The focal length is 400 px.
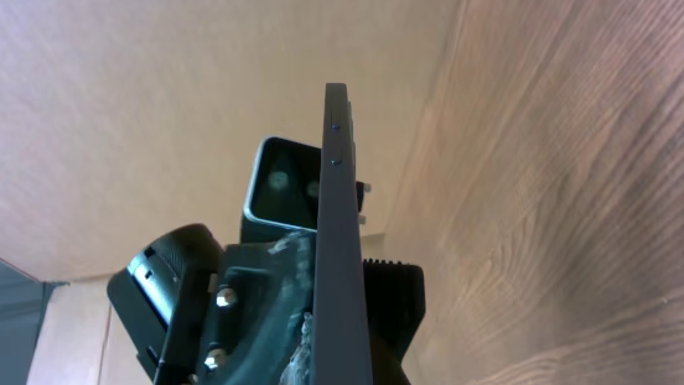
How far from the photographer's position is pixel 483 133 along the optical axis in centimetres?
46.9

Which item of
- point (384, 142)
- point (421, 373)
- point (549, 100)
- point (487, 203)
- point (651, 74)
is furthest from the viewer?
point (421, 373)

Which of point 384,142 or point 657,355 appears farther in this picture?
point 384,142

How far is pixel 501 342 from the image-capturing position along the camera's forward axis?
506 mm

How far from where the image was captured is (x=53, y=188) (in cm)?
61.1

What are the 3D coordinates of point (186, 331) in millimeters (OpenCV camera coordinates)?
(-63, 57, 164)

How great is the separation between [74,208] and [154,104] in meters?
0.277

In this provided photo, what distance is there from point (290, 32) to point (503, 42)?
0.236 metres

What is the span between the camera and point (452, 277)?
0.621 m

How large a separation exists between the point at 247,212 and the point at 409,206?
0.597 meters

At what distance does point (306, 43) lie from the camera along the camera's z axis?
49.0 centimetres

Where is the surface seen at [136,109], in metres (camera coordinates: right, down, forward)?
(-0.261, -0.106, 0.521)

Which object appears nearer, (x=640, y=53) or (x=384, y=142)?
(x=640, y=53)

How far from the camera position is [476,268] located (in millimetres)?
541

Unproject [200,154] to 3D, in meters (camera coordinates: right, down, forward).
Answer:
(-0.213, -0.058, 0.612)

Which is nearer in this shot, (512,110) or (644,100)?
(644,100)

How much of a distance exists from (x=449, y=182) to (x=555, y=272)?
22.4cm

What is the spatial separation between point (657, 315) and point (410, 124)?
435 millimetres

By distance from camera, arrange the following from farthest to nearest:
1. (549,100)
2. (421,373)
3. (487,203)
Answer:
(421,373) → (487,203) → (549,100)

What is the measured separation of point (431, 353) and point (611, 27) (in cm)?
66.4

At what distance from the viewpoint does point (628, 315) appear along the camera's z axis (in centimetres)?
30.6

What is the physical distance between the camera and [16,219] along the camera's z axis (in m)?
0.654

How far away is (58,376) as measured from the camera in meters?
0.760
